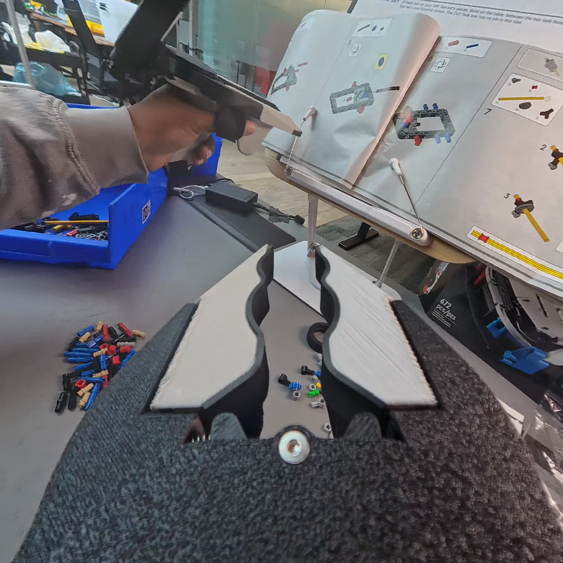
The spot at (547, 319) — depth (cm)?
30.9 cm
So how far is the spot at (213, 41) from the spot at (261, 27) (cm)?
125.6 cm
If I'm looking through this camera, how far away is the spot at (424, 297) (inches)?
18.3 in
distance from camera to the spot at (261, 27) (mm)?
4198 mm
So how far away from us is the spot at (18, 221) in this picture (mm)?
255 mm
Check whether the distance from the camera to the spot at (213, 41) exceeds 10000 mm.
no
